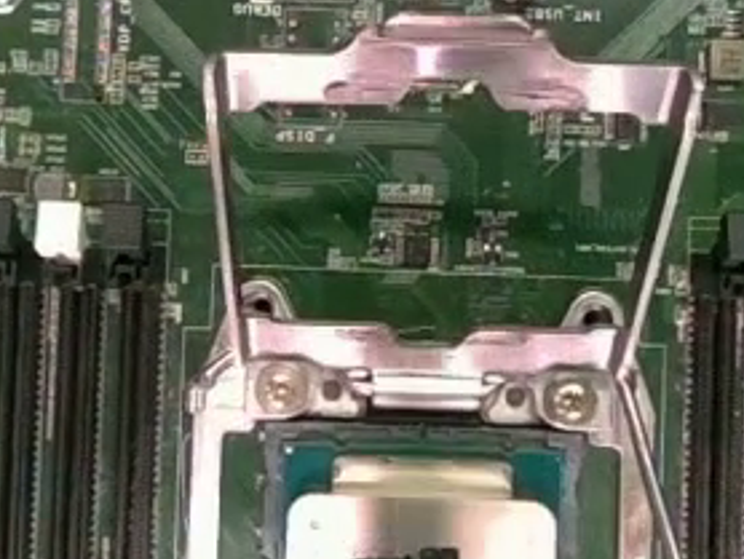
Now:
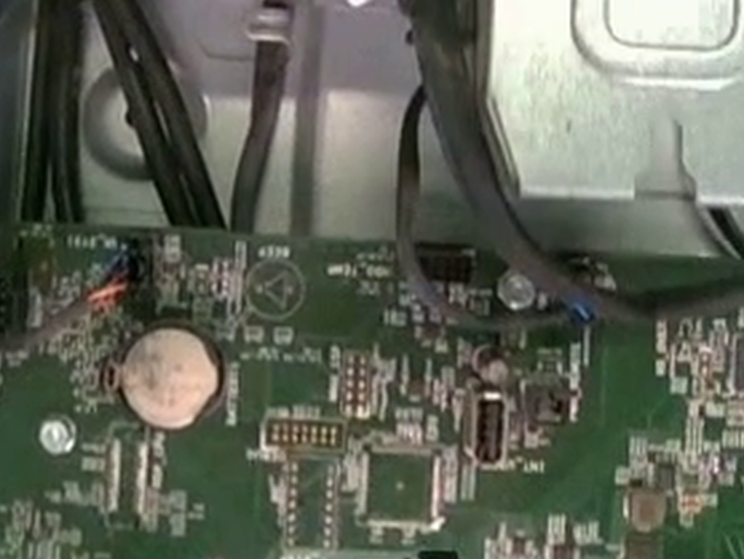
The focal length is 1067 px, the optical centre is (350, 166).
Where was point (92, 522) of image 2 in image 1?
[44, 97]
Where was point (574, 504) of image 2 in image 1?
[638, 54]
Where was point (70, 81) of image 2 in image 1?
out of view
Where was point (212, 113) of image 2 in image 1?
out of view
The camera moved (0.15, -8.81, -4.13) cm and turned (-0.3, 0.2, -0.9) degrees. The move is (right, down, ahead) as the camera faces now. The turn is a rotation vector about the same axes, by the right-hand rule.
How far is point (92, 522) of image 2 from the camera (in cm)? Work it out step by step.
In image 1: (44, 97)
Lens distortion: small
With the camera's turn undone = (44, 97) rotated by (0.3, -0.2, 0.9) degrees = (41, 86)
Disparity in y = 86 - 522 = -436 px
Pixels from centre = 86 - 166 = -80 px
Depth = (focal length * move down - pixels from centre * move ahead) / disparity = (1067 * (-8.81) - (-80) * (-4.13)) / (-436) = (-9400.27 - 330.4) / (-436) = -9730.67 / (-436) = 22.3 cm
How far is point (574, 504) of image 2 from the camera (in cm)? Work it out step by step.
In image 1: (638, 54)
Lens distortion: small
With the camera's turn undone = (638, 54) rotated by (0.3, -0.2, 0.9) degrees = (636, 53)
Disparity in y = 53 - 504 = -451 px
Pixels from centre = 53 - 166 = -113 px
Depth = (focal length * move down - pixels from centre * move ahead) / disparity = (1067 * (-8.81) - (-113) * (-4.13)) / (-451) = (-9400.27 - 466.69) / (-451) = -9866.96 / (-451) = 21.9 cm
